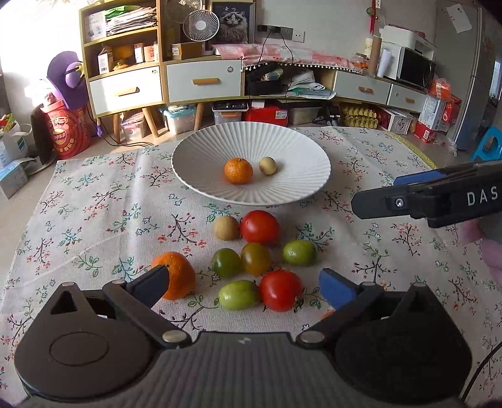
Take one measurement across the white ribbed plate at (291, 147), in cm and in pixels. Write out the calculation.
Physical size ~ 20.3 cm
Edges: (171, 156), (331, 171)
Apparent size = sqrt((331 - 171)**2 + (171 - 156)**2) = 161 px
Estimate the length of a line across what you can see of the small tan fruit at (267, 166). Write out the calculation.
Physical size ~ 2.7 cm
Edges: (261, 159), (274, 173)
Apparent size = sqrt((274 - 261)**2 + (173 - 159)**2) = 19 px
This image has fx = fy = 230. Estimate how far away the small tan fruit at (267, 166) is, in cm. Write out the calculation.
Depth = focal length * physical size / apparent size = 230 * 2.7 / 19 = 32.7 cm
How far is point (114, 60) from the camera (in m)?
0.834
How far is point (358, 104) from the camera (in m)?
1.284
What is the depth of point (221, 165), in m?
0.325
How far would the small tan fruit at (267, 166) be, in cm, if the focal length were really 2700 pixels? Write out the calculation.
Depth = focal length * physical size / apparent size = 2700 * 2.7 / 19 = 383.7 cm
